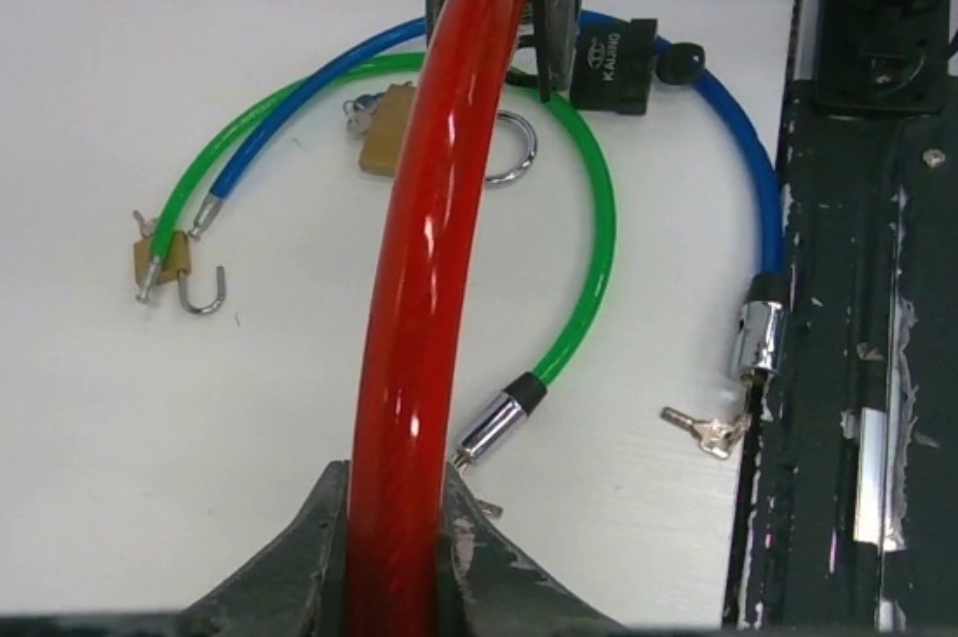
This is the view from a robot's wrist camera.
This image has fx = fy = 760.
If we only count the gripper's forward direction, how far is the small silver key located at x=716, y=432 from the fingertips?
0.150 m
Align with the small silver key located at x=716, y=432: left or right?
Right
